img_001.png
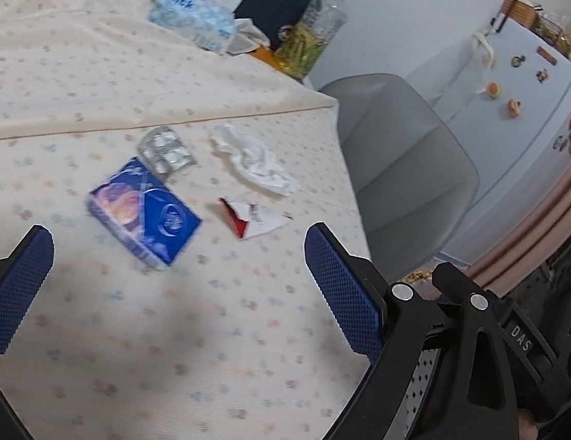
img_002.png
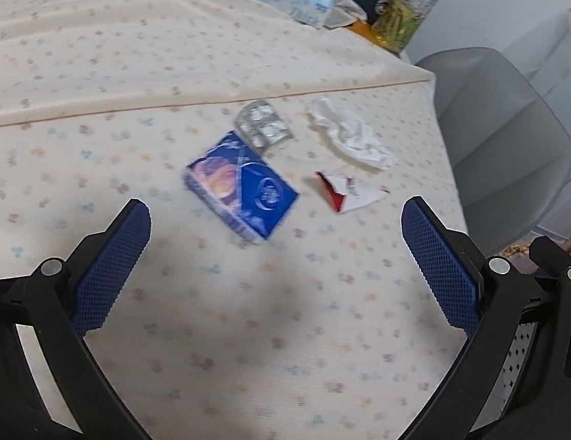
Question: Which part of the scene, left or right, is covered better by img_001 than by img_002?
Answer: right

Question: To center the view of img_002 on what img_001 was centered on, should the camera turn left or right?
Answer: right

